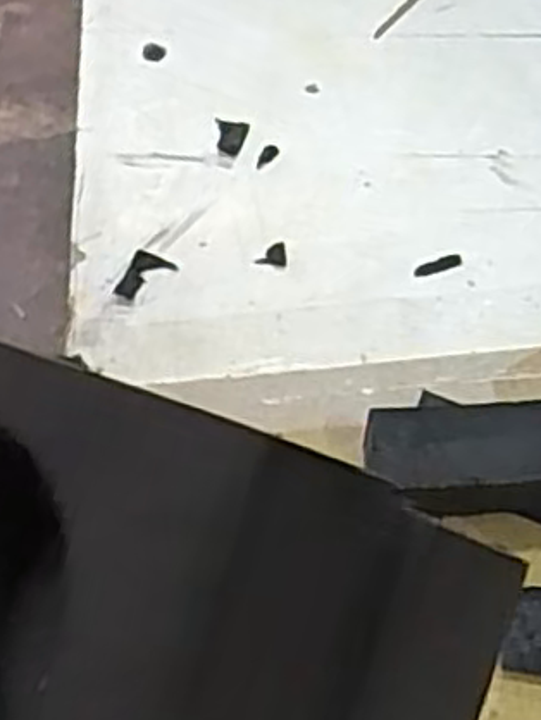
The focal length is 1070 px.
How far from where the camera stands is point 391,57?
0.39 metres

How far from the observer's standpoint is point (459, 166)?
356 mm

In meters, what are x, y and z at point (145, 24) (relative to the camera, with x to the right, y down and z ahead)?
(-0.047, -0.127, 0.402)

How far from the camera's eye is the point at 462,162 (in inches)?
14.03

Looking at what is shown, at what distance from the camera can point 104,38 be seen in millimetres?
402

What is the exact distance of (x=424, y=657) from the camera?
0.11m

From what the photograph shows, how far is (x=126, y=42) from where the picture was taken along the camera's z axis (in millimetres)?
400

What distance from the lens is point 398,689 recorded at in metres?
0.11

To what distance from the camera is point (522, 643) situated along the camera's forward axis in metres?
0.26

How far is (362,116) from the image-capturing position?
37.1 cm
